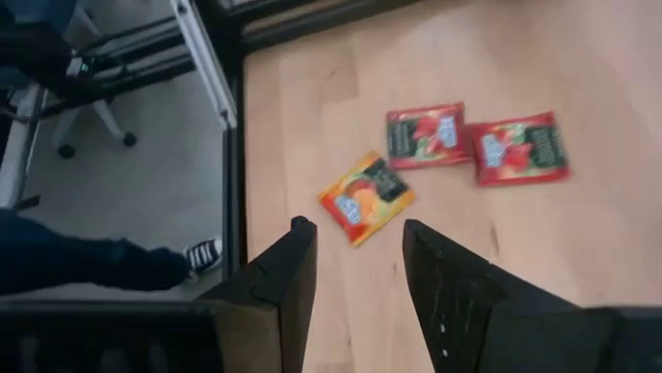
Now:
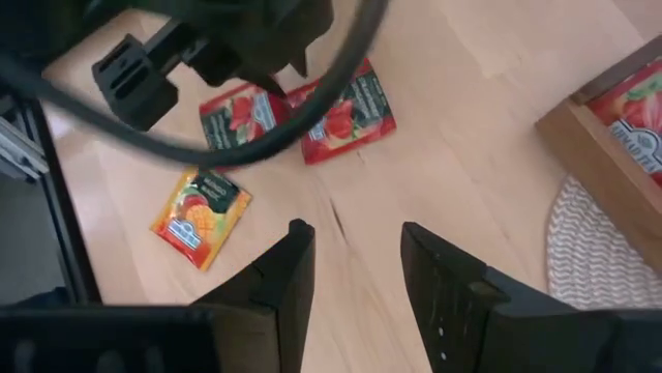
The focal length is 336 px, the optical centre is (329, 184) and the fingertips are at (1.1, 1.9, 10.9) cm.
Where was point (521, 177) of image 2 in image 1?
out of view
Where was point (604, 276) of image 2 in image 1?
out of view
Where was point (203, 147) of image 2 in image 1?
[382, 145]
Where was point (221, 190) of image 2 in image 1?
[391, 183]
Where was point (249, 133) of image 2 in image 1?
[430, 145]
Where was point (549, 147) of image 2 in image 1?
out of view
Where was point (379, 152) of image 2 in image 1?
[549, 192]
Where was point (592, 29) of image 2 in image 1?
out of view
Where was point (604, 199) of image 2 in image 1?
out of view
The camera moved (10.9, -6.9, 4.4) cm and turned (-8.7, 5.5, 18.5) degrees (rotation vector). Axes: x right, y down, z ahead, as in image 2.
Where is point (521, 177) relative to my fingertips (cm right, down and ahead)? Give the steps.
Match in image 1: out of view, so can't triangulate
Estimated depth ≈ 22.8 cm
Right of the camera ≈ 13.2 cm
Down from the camera ≈ -0.5 cm
From the fingertips = (right, down, depth) - fingertips = (13.2, -0.5, 22.8) - (1.1, 1.9, 10.9) = (12.1, -2.4, 11.9) cm
Between the fingers? no
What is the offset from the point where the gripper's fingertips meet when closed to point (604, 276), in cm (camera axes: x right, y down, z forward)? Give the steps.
Match in image 1: out of view, so can't triangulate
Estimated depth ≈ 20.6 cm
Right of the camera ≈ 17.1 cm
Down from the camera ≈ 5.7 cm
From the fingertips = (right, down, depth) - fingertips = (17.1, 5.7, 20.6) - (1.1, 1.9, 10.9) = (16.0, 3.8, 9.7) cm
Between the fingers? no
